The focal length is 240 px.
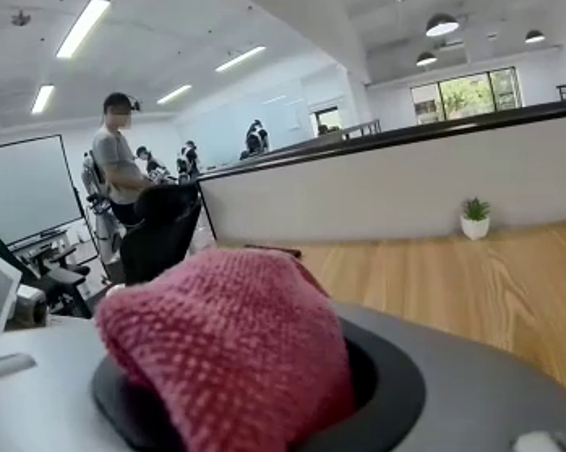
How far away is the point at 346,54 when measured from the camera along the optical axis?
3.54 metres

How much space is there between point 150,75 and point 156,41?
1729mm

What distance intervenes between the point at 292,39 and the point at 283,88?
1.15 metres

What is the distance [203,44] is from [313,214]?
18.486 ft

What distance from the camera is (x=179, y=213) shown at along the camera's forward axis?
93.9 centimetres

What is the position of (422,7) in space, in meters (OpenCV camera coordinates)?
(3.253, -4.669, 3.718)

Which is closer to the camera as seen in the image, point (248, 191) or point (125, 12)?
point (248, 191)

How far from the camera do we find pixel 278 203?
749 mm

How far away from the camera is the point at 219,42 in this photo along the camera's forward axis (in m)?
4.44

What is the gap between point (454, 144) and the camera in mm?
473

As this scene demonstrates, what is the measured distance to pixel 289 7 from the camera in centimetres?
155.9

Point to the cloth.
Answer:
[224, 396]

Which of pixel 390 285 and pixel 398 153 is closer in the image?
pixel 390 285

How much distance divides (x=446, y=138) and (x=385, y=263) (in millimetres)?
313

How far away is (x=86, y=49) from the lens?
2933 mm

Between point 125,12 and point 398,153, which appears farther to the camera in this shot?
point 125,12

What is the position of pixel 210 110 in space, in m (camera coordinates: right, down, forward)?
(-1.965, -3.052, 5.902)

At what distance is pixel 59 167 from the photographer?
6.023 feet
